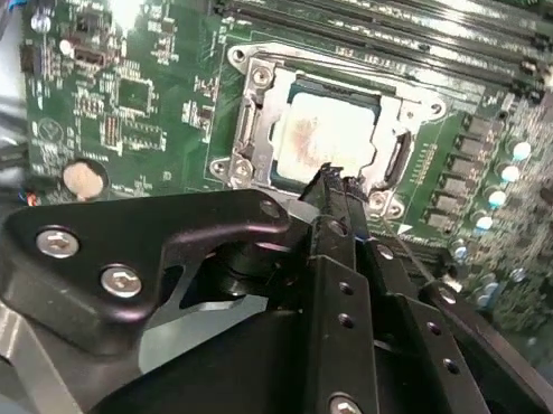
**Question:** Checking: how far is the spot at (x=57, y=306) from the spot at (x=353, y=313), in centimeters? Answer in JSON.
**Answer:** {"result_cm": 5.0}

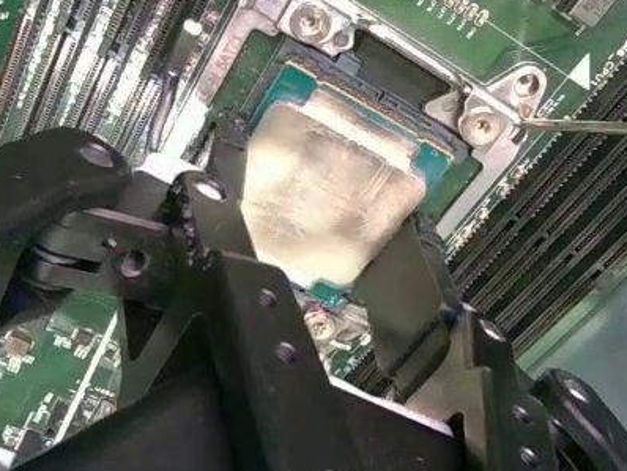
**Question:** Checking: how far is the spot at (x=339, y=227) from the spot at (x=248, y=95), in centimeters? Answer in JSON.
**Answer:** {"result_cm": 3.8}

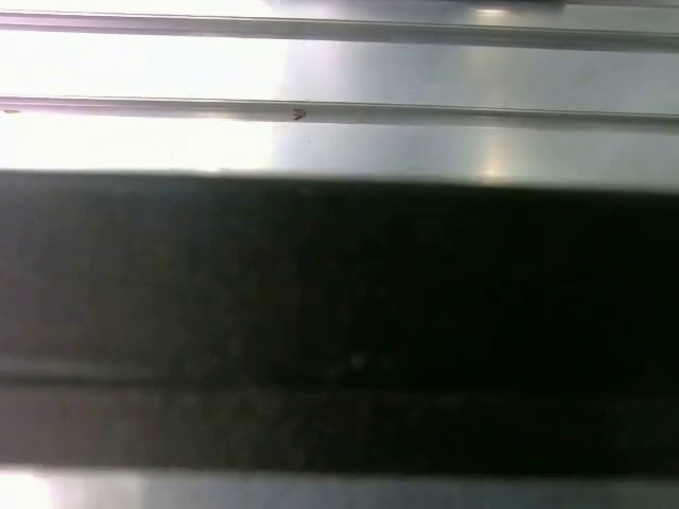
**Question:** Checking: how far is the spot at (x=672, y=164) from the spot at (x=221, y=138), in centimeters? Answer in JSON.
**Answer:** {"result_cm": 21.1}

